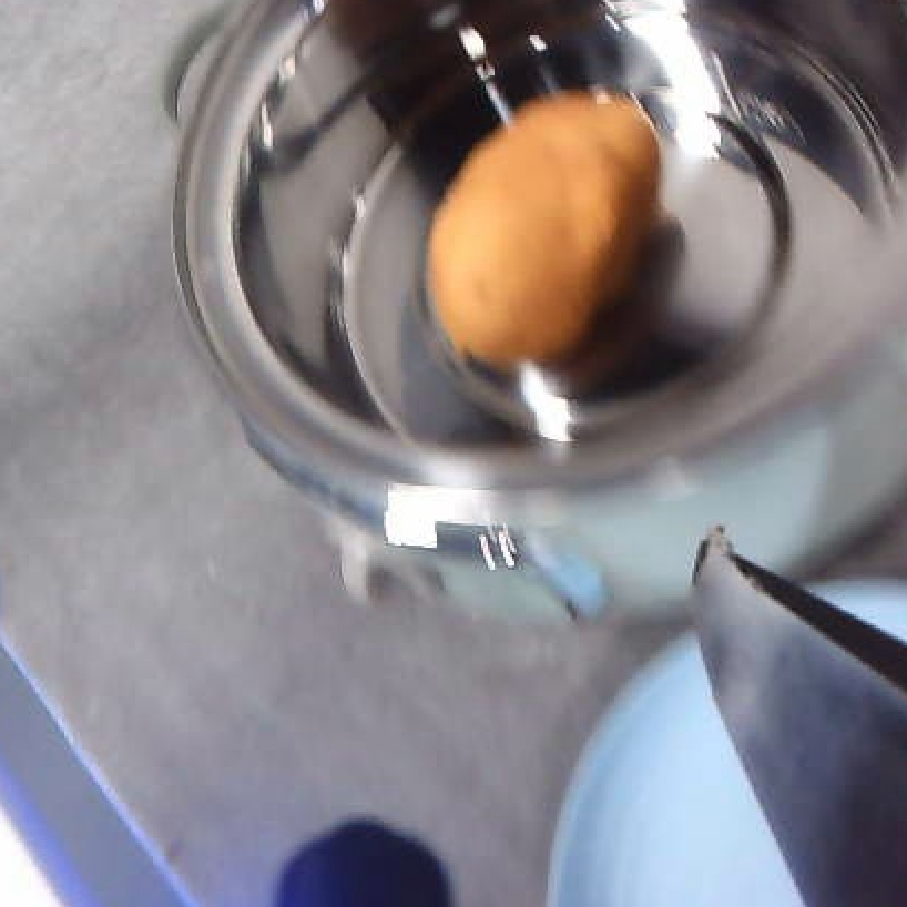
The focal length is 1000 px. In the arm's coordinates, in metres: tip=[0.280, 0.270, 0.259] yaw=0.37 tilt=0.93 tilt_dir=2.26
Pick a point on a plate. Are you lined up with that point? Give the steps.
Plate: at (664, 826)
Where the gripper would land, going straight down: (614, 772)
Gap right in the picture ≈ 0.012 m
Gap up in the picture ≈ -0.014 m
Picture right, in the arm's axes = (cos(yaw), sin(yaw)) = (cos(0.37), sin(0.37)) = (0.932, 0.362)
Picture up, in the arm's axes = (-sin(yaw), cos(yaw)) = (-0.362, 0.932)
Move = gap right × picture right + gap up × picture up = 0.012 × (0.932, 0.362) + (-0.014) × (-0.362, 0.932) = (0.016, -0.009) m
Target = tip + move = (0.280, 0.270) + (0.016, -0.009) = (0.296, 0.261) m
Length of the move = √(0.016² + (-0.009)²) = 0.018 m
Lined up (within 0.02 m)? 0.018 < 0.02, so yes
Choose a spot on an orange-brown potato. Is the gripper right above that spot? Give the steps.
Orange-brown potato: at (544, 216)
Where the gripper would land, going straight down: (614, 772)
Gap right in the picture ≈ 0.010 m (measured parallel to the ground, though from here the point appears left of the landing spot)
Gap up in the picture ≈ 0.151 m
Picture right, in the arm's axes = (cos(yaw), sin(yaw)) = (cos(0.37), sin(0.37)) = (0.932, 0.362)
Picture up, in the arm's axes = (-sin(yaw), cos(yaw)) = (-0.362, 0.932)
Move = gap right × picture right + gap up × picture up = 0.010 × (0.932, 0.362) + 0.151 × (-0.362, 0.932) = (-0.045, 0.144) m
Target = tip + move = (0.280, 0.270) + (-0.045, 0.144) = (0.235, 0.414) m
Length of the move = √((-0.045)² + 0.144²) = 0.151 m
Lined up (within 0.02 m)? 0.151 ≥ 0.02, so no
